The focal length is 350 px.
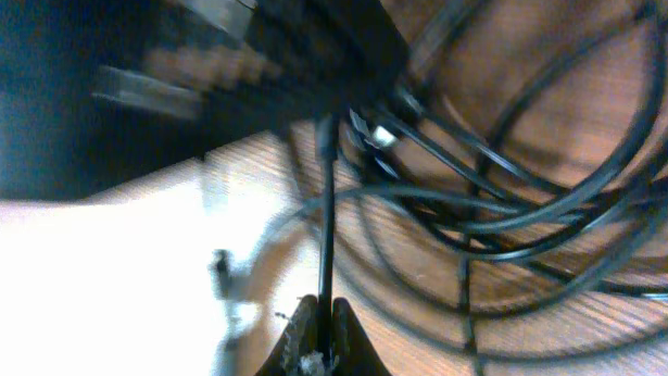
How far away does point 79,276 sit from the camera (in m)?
0.213

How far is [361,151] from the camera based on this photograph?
0.400 ft

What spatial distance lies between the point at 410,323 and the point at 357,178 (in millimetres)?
52

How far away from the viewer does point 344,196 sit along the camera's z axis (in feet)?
0.410

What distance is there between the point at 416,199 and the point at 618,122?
5.7cm

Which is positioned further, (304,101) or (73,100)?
(304,101)

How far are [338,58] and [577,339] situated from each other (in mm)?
98

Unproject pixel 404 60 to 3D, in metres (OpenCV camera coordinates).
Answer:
(0.018, -0.033, 0.091)

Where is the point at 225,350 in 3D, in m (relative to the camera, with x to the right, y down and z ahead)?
(-0.048, 0.072, 0.156)

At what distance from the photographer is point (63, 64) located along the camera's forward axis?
0.156 ft

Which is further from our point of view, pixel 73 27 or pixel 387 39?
pixel 387 39

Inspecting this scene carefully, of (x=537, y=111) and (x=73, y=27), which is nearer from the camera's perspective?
(x=73, y=27)

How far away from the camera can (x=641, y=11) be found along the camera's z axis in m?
0.091

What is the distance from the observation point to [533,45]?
0.336 ft

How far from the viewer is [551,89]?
0.100 meters

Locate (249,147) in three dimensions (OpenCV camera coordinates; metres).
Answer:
(-0.037, -0.018, 0.152)

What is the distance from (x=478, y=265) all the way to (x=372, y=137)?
0.052 m

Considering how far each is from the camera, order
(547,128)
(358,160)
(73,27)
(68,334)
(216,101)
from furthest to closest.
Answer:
(68,334), (358,160), (547,128), (216,101), (73,27)

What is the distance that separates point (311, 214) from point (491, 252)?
0.213ft

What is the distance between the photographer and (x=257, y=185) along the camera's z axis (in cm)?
14.9

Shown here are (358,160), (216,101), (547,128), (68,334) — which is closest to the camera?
(216,101)

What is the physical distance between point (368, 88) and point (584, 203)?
62mm

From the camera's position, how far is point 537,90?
10.2 cm
